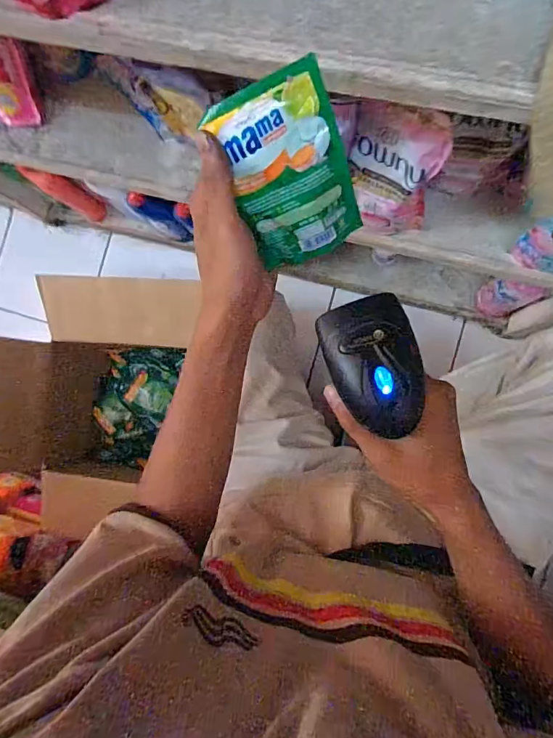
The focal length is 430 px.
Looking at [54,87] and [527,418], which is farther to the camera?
[54,87]

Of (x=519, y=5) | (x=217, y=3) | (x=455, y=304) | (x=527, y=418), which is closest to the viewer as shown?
(x=519, y=5)

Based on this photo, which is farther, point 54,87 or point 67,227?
point 67,227

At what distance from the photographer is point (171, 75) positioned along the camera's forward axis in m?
0.463

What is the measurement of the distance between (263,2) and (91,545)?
0.446m

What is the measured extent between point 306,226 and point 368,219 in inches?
12.10

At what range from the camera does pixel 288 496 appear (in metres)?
0.493

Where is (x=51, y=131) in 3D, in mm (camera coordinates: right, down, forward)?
(-394, -416, 747)

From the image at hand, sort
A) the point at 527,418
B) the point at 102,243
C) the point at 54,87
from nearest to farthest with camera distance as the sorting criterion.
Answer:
the point at 527,418 → the point at 54,87 → the point at 102,243

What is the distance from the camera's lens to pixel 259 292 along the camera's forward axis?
1.140 ft

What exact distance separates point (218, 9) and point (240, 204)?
0.546 ft

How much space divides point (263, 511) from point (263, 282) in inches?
10.36

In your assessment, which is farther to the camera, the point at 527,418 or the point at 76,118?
the point at 76,118

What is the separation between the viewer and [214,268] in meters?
0.306

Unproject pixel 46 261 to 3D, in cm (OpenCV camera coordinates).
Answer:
(-66.3, -30.9, 123.4)

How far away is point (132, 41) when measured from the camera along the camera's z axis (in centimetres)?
34.8

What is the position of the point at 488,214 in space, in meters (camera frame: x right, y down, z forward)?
(0.289, -0.210, 0.582)

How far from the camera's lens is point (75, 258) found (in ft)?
4.037

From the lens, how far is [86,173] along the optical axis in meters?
0.746

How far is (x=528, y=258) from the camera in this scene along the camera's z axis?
583 millimetres

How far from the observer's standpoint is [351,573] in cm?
39.1

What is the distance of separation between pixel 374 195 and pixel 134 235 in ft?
2.588

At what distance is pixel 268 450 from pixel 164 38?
0.420m
